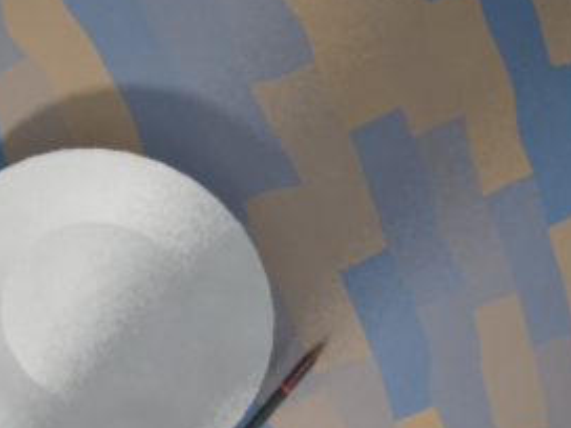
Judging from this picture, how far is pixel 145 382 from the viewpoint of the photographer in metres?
0.401

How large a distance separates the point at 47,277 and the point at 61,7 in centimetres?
16.0

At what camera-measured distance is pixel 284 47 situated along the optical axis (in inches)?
14.71

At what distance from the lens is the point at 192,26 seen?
0.364 meters

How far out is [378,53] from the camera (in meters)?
0.381

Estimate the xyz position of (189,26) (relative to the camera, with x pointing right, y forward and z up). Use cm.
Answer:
(-5.1, 36.4, 10.7)

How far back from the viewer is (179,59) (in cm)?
36.7

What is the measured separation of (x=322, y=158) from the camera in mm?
390

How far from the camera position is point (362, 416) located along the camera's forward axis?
43.1 cm

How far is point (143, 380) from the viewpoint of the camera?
0.401m

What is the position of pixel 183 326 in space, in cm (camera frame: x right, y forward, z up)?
(-6.2, 39.7, -6.8)
